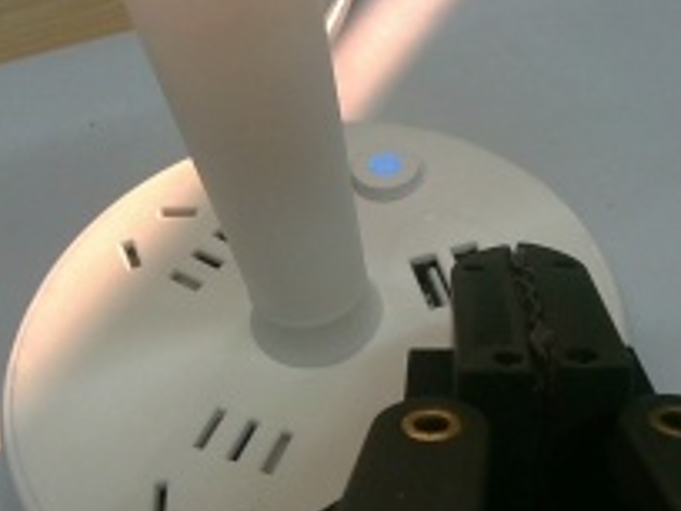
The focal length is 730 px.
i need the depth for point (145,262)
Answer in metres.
About 0.153 m
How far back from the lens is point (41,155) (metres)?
About 0.229 m
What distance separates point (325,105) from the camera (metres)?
About 0.099 m
